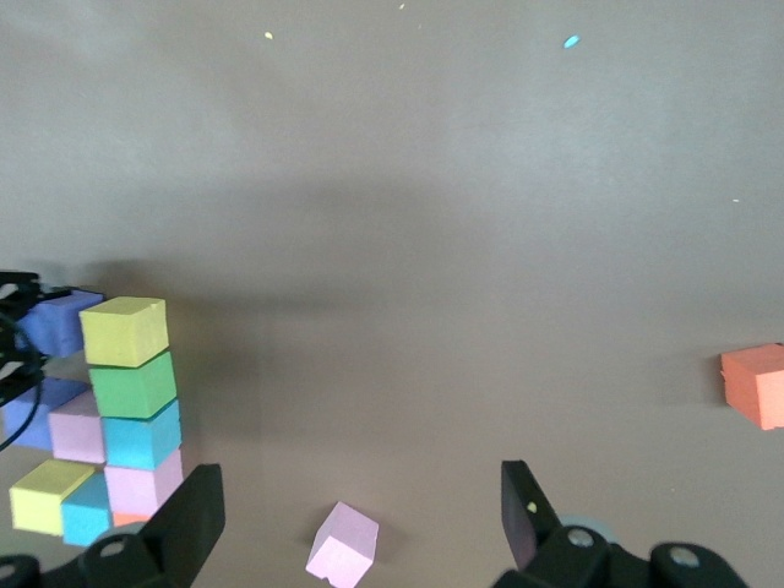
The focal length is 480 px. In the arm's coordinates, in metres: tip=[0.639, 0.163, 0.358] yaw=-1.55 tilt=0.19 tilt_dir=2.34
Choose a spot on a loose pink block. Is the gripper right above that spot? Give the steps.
Loose pink block: at (344, 546)
Where the gripper would land: (427, 271)
Offset right in the image ~ -0.088 m
Offset up in the image ~ -0.306 m
Image right, in the arm's axes = (cos(yaw), sin(yaw)) = (cos(-1.55), sin(-1.55)) = (0.021, -1.000)
Image up, in the arm's axes = (-sin(yaw), cos(yaw)) = (1.000, 0.021)
Move = offset right * image right + offset up * image up = -0.088 * (0.021, -1.000) + (-0.306) * (1.000, 0.021) = (-0.308, 0.082) m
Goal = tip + move = (0.639, 0.163) + (-0.308, 0.082) = (0.331, 0.245) m
Length of the move = sqrt((-0.308)**2 + 0.082**2) = 0.319 m
Lined up (within 0.02 m)? 0.319 >= 0.02, so no
